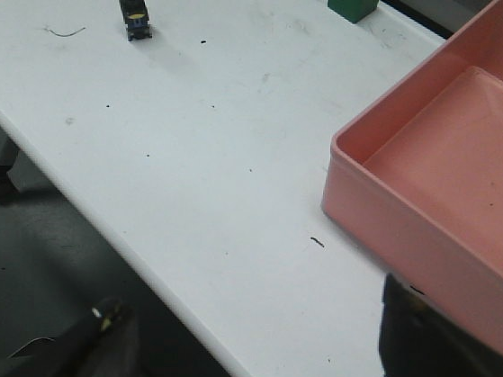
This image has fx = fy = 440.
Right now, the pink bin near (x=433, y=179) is fifteen inches from the gripper tips.
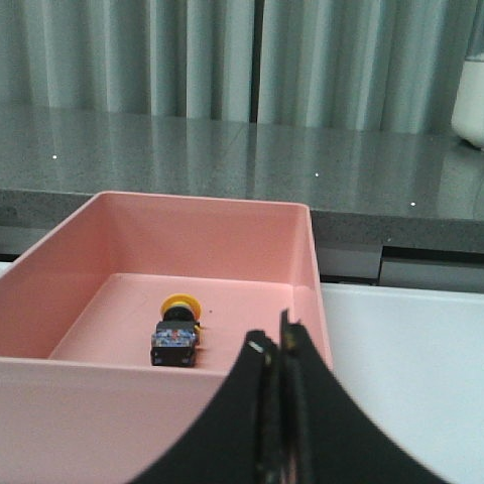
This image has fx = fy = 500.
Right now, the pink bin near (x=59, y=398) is nine inches from the gripper tips.
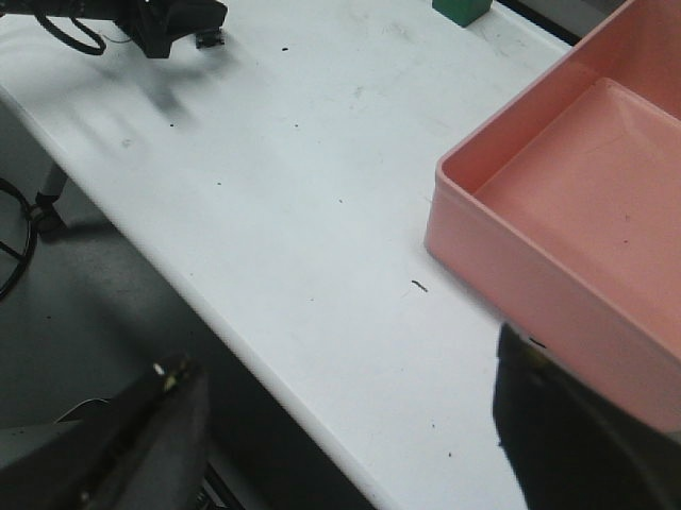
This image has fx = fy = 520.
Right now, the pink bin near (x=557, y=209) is sixteen inches from the gripper tips.
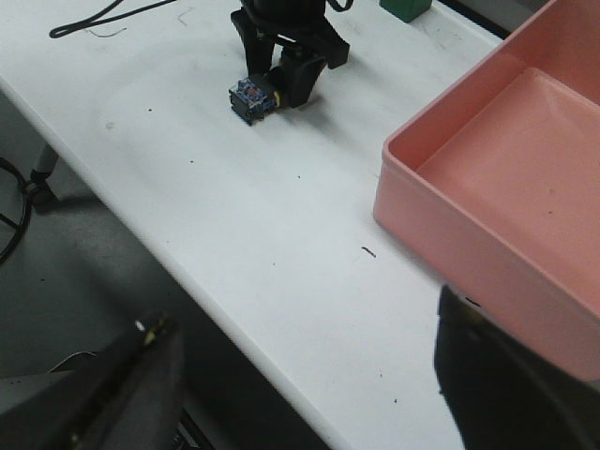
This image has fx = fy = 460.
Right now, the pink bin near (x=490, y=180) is sixteen inches from the gripper tips.
